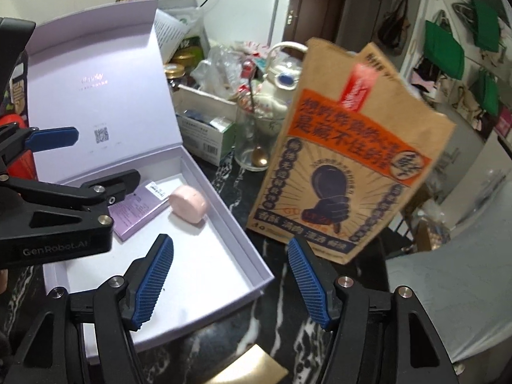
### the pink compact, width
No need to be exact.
5 cm

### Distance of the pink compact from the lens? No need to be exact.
25 cm

